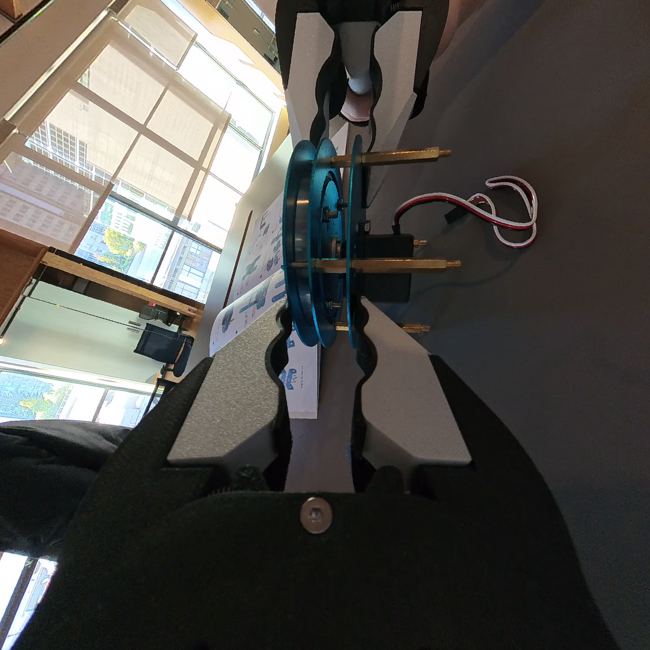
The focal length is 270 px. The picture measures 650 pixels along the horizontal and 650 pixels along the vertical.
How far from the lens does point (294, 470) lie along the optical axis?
23.4 centimetres

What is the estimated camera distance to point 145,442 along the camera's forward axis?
0.067 metres

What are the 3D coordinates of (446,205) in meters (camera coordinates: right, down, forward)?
(0.091, -0.089, 0.204)

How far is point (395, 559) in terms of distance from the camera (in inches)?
1.76

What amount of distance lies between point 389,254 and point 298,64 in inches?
4.83

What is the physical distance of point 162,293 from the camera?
3249mm

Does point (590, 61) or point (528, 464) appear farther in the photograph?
point (590, 61)

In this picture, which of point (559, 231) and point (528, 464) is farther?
point (559, 231)

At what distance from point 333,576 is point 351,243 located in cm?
11.0

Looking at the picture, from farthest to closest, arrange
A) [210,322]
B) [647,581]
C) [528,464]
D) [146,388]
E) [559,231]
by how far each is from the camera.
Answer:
[146,388]
[210,322]
[559,231]
[647,581]
[528,464]

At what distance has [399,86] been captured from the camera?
152 millimetres

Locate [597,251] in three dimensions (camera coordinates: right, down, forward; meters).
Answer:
(0.126, -0.034, 0.126)

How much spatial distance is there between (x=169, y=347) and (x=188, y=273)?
117.5 centimetres

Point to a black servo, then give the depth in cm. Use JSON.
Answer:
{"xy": [390, 287], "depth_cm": 16.2}

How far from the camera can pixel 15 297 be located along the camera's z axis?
2288mm

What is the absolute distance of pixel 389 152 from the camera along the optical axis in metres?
0.140

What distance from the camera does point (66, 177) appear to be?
302.8cm

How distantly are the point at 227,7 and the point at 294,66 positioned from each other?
22.337ft
